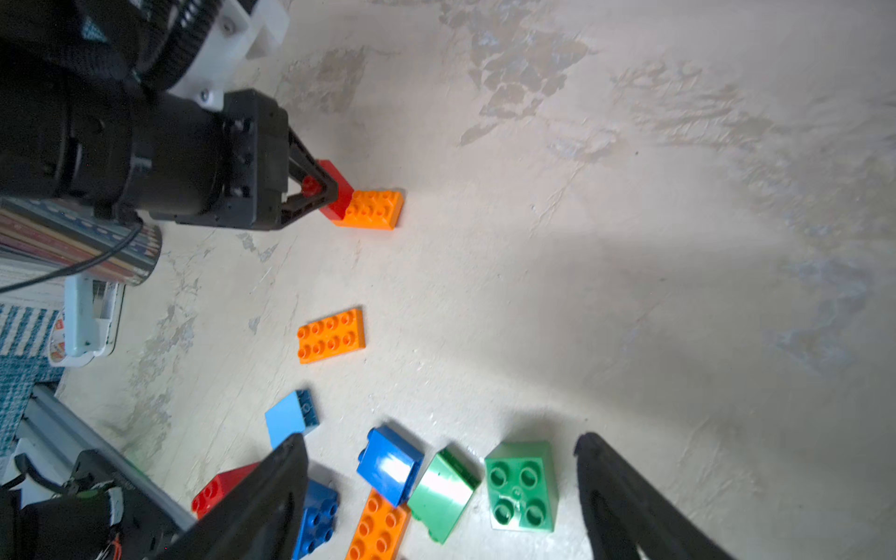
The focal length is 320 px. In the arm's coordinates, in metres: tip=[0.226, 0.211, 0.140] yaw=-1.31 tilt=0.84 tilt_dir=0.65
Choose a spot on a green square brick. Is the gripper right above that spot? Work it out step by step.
Green square brick: pixel (521, 485)
Going straight down, the gripper lands at: (521, 417)
Error right in the image ≈ 0.004 m
Error up in the image ≈ -0.028 m
Image right, in the arm's axes = (cos(yaw), sin(yaw)) = (cos(-1.31), sin(-1.31)) = (0.258, -0.966)
Image up, in the arm's axes = (-sin(yaw), cos(yaw)) = (0.966, 0.258)
Move = error right × image right + error up × image up = 0.004 × (0.258, -0.966) + (-0.028) × (0.966, 0.258) = (-0.026, -0.011) m
New position = tip + move = (0.226, 0.211) + (-0.026, -0.011) = (0.200, 0.200) m
Length of the move = √((-0.026)² + (-0.011)²) = 0.028 m
Lined up (within 0.02 m)? 0.028 ≥ 0.02, so no
